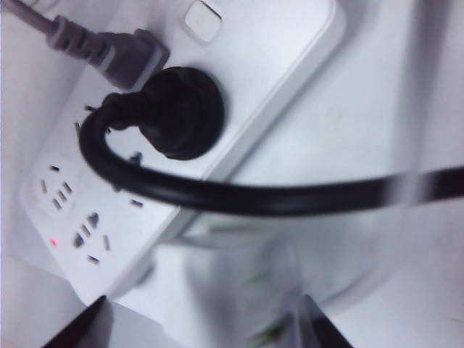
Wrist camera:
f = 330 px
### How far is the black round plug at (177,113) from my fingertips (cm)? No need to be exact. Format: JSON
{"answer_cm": 7}

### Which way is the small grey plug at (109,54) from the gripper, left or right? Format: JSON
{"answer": "left"}

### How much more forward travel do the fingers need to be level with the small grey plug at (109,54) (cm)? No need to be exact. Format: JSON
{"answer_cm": 7}

